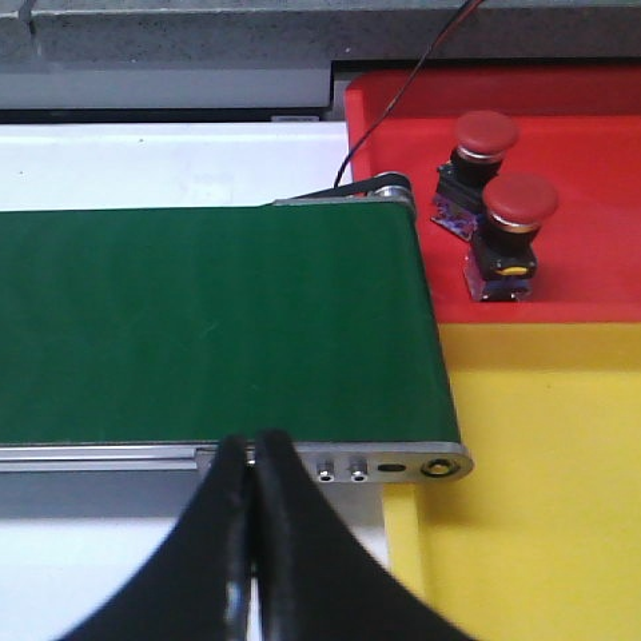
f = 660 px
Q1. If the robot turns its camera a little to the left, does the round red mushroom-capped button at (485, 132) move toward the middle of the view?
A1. no

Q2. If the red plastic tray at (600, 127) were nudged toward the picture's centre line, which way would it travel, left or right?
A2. left

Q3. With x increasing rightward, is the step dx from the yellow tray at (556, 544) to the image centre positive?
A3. no

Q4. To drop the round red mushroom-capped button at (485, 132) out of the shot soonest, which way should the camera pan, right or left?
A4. left

